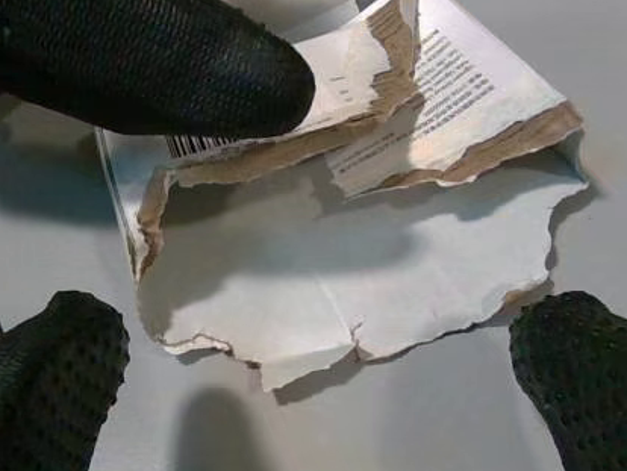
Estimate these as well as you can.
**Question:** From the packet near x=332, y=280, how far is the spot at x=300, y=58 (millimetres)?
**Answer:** 50 mm

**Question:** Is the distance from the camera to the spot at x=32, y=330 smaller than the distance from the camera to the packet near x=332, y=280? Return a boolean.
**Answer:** True

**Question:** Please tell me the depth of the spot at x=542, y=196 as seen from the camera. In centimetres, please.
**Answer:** 14.0 cm

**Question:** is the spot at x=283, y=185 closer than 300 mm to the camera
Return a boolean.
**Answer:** True

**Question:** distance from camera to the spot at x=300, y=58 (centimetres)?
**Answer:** 10.9 cm

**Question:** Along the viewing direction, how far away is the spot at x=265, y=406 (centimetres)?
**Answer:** 12.1 cm

